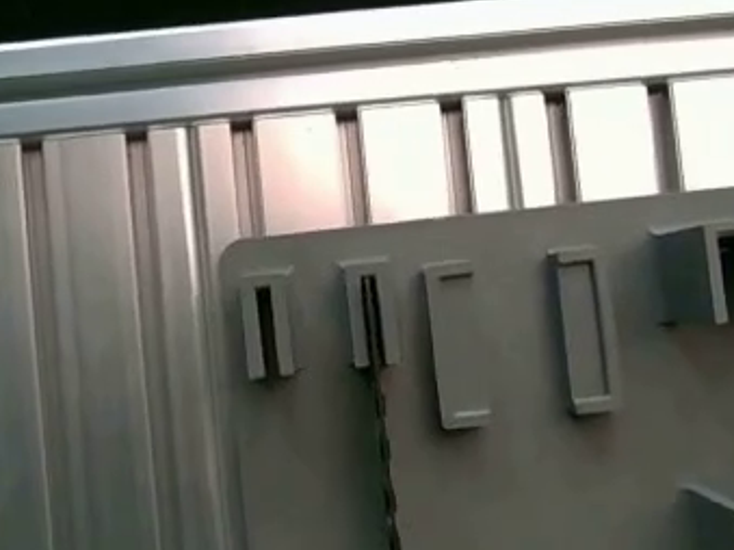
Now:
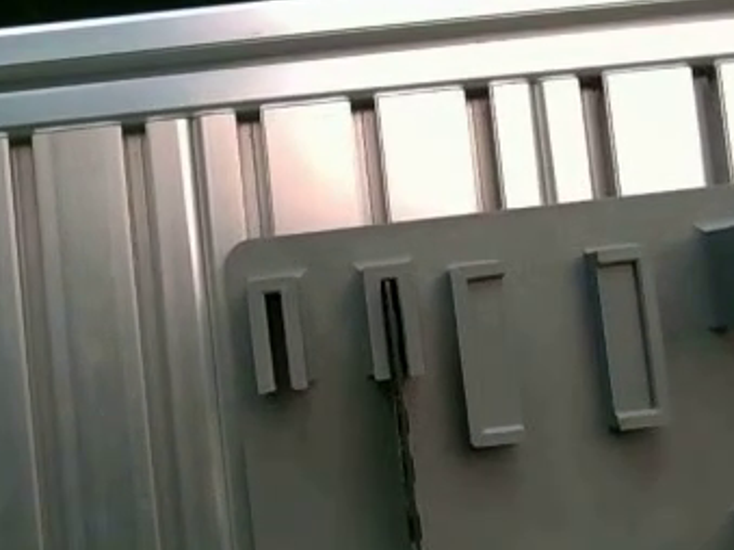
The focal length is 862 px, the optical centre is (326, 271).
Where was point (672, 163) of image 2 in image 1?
[628, 172]
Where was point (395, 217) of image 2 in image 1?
[375, 219]
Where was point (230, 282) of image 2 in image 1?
[224, 278]
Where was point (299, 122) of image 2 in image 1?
[289, 131]
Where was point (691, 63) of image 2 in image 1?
[646, 82]
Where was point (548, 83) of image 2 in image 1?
[517, 98]
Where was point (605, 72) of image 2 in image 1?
[568, 89]
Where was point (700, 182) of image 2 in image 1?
[653, 190]
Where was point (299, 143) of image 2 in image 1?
[289, 151]
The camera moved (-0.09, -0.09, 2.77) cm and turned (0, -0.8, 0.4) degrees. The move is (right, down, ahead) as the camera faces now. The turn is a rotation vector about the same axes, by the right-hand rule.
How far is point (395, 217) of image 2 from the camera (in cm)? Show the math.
Match in image 1: (375, 219)
Lens distortion: small
Without the rotation = (375, 219) rotated by (0, 0.8, -0.4) degrees = (387, 219)
Shift in x = 387 - 395 = -8 px, too small to triangulate
Depth ≈ 29.4 cm
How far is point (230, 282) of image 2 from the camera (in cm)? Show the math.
Match in image 1: (224, 278)
Lens distortion: small
Without the rotation = (224, 278) rotated by (0, 0.8, -0.4) degrees = (236, 279)
Shift in x = 236 - 230 = 6 px, too small to triangulate
Depth ≈ 28.9 cm
